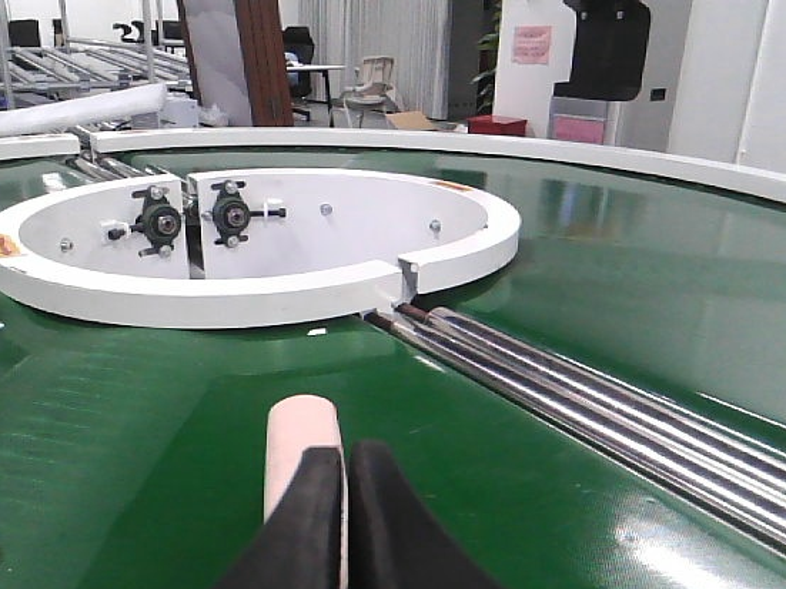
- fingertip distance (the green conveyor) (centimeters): 37.6
